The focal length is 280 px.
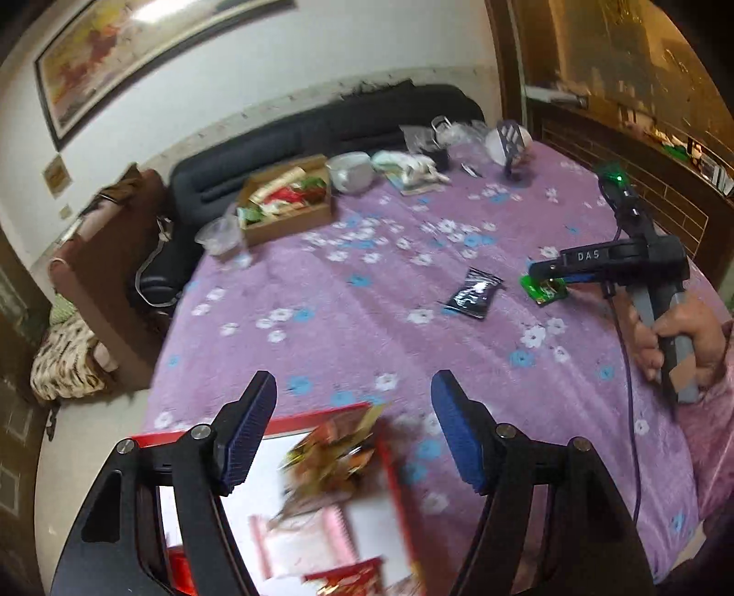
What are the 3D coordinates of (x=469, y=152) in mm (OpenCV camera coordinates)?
(273, -346, 557)

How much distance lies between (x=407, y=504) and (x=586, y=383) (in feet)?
0.631

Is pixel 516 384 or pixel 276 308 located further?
pixel 276 308

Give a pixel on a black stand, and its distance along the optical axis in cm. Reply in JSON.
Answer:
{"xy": [509, 142], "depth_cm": 42.2}

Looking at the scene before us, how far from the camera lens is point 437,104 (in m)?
1.252

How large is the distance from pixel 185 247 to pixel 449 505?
4.811ft

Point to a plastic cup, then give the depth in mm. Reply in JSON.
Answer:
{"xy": [223, 236], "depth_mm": 400}

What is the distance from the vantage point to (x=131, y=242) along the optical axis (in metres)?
1.067

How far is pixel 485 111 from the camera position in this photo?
4.814 ft

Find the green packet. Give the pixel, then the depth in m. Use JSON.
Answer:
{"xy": [546, 291], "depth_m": 0.262}

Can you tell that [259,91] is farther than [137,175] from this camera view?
Yes

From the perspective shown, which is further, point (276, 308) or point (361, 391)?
point (276, 308)

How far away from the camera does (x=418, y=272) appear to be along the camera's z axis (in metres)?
0.338

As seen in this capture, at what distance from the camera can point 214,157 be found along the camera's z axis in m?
1.287

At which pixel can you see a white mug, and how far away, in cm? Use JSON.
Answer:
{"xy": [351, 172], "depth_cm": 49.5}

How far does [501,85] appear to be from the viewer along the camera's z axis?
1.151 metres

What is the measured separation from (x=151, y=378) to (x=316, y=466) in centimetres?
152.4

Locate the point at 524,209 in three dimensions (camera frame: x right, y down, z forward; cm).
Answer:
(28.6, -15.2, 39.1)

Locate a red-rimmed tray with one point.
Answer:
(321, 413)

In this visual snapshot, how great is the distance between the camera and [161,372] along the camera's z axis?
0.992 feet

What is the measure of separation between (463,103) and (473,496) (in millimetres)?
1775

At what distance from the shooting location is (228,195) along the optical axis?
4.397 ft
